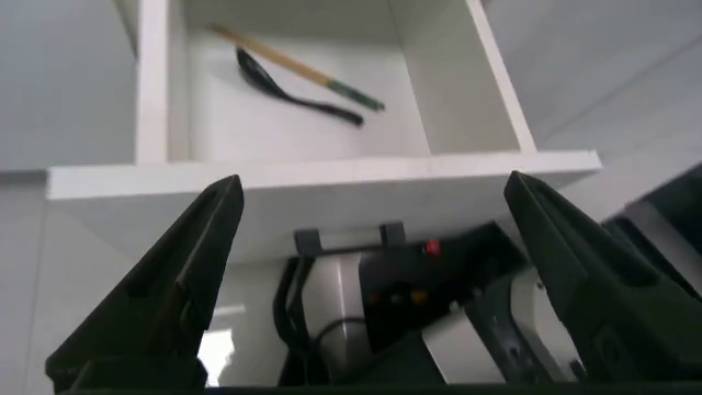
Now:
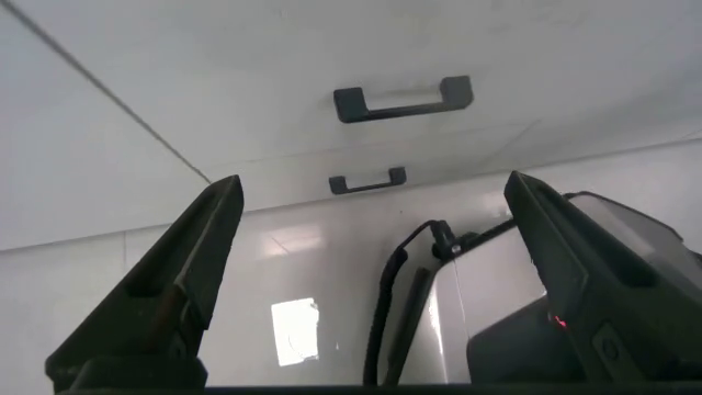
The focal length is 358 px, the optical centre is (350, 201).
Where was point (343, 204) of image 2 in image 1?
hidden
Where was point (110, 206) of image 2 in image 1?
[54, 125]
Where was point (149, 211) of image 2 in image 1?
[90, 140]
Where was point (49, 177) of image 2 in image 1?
[13, 67]
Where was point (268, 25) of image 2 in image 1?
out of view
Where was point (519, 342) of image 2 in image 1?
[406, 261]
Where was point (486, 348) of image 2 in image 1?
[380, 264]
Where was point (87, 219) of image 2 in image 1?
[23, 140]
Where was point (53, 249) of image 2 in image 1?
out of view
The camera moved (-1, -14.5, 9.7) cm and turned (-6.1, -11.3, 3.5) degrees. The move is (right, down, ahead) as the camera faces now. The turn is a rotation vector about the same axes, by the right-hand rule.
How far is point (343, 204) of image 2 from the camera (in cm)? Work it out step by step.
Same point in image 1: hidden, so can't triangulate
Depth ~ 72.4 cm
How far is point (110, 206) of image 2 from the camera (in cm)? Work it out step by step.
Same point in image 1: (54, 125)
Lens distortion: small
Without the rotation = (54, 125) rotated by (6.1, 11.3, -3.5) degrees = (148, 111)
Parallax in y = 111 - 206 = -95 px
Pixels from centre = 111 - 201 = -90 px
Depth = (focal length * move down - pixels from centre * move ahead) / parallax = (358 * (-14.5) - (-90) * 9.7) / (-95) = (-5191 - (-873)) / (-95) = -4318 / (-95) = 45.5 cm
